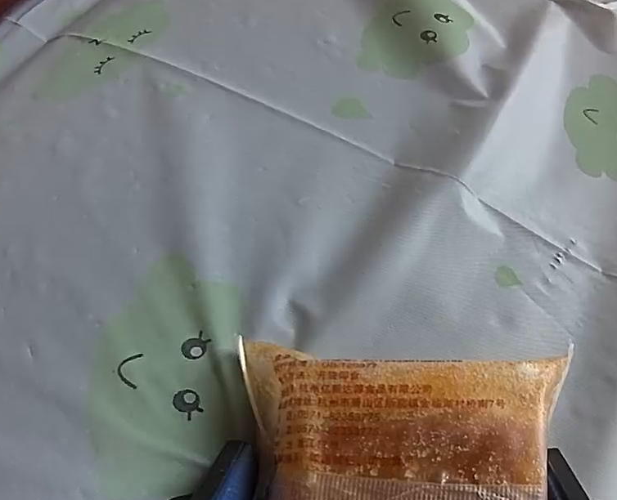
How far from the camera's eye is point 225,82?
0.587 ft

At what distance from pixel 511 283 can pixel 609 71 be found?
13.5 cm

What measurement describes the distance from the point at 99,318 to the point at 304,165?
7.7 cm

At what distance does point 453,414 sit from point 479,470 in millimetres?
13

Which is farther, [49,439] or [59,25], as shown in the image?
[59,25]

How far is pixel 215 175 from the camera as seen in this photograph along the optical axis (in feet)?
0.515

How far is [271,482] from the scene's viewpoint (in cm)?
10.0

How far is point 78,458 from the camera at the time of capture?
0.367ft

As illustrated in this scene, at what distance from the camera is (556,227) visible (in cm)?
14.8

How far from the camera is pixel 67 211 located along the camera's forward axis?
151 mm

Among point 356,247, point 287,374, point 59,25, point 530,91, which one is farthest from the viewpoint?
point 59,25

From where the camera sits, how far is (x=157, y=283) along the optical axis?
0.452 feet

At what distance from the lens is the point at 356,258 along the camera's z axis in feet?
0.465

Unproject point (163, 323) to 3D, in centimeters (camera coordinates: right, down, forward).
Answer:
(-4.0, 1.9, 13.2)

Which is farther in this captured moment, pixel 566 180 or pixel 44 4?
pixel 44 4

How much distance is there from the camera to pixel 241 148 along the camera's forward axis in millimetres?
162

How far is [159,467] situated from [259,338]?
42mm

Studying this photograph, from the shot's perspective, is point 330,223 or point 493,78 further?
point 493,78

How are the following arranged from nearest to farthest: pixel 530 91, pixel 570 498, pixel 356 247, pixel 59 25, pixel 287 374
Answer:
pixel 570 498 < pixel 287 374 < pixel 356 247 < pixel 530 91 < pixel 59 25

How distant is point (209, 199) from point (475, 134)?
9.2cm

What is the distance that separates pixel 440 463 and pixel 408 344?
0.138ft

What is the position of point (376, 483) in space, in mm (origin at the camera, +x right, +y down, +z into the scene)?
(13, 45, 90)

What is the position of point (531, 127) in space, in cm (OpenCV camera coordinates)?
(8.0, -4.8, 17.0)
